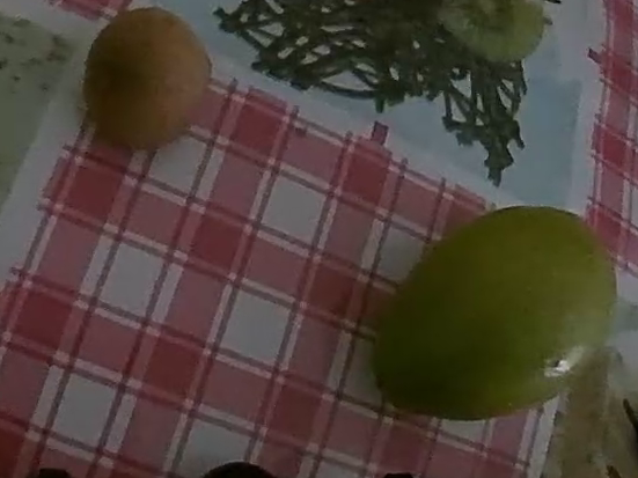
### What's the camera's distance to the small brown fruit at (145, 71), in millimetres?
121 millimetres

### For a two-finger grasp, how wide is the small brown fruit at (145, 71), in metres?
0.022 metres

